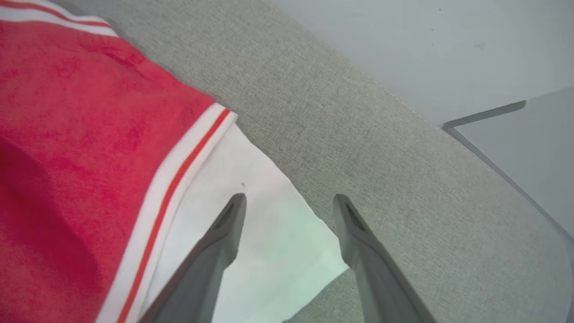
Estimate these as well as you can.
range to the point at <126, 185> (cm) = 12.8
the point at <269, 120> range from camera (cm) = 15.8
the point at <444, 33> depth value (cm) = 25.6
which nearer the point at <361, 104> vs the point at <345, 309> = point at <345, 309>
